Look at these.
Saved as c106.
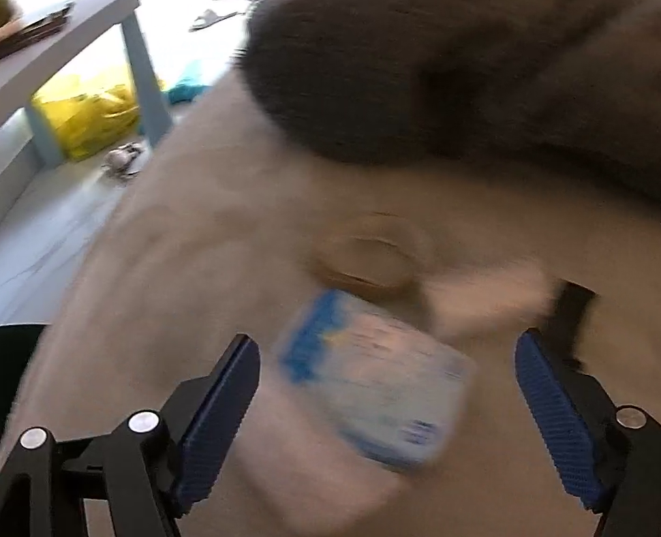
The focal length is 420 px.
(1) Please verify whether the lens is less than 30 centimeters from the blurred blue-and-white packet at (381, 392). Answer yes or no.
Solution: Yes.
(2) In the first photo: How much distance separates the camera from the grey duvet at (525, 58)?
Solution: Roughly 18.3 centimeters.
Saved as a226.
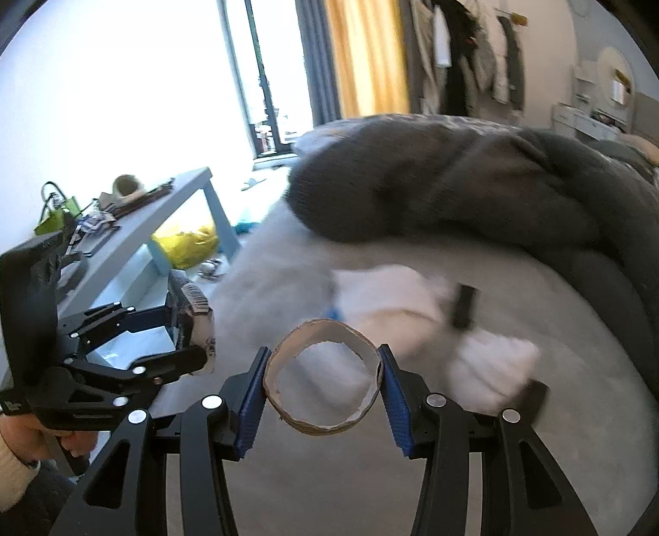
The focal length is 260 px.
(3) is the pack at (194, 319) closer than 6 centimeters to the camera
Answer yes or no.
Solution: No.
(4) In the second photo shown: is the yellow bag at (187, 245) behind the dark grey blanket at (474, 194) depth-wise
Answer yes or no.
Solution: Yes.
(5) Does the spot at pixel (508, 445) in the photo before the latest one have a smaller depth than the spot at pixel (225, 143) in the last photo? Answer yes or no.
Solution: Yes.
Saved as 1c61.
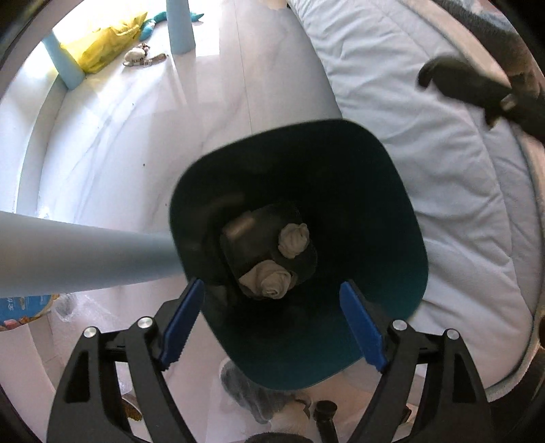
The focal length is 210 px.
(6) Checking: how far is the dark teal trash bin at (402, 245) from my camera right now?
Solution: Roughly 21.2 centimeters.
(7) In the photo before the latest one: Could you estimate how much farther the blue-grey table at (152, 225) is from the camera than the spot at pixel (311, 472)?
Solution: Roughly 41.6 centimeters.
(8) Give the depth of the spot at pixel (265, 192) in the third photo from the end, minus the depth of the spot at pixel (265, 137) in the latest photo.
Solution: 7.6 centimeters.
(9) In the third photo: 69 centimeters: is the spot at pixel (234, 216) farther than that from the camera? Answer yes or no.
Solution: No.
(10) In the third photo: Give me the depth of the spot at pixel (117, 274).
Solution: Roughly 15.5 centimeters.
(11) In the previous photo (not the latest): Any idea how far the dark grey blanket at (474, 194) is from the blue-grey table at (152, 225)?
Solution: Roughly 66.5 centimeters.
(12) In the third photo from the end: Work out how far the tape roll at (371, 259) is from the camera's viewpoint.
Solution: Roughly 21.6 centimeters.
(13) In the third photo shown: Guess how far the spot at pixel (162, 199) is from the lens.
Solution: Roughly 40.9 centimeters.
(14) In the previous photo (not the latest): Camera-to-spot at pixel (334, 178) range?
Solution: Roughly 26.9 centimeters.
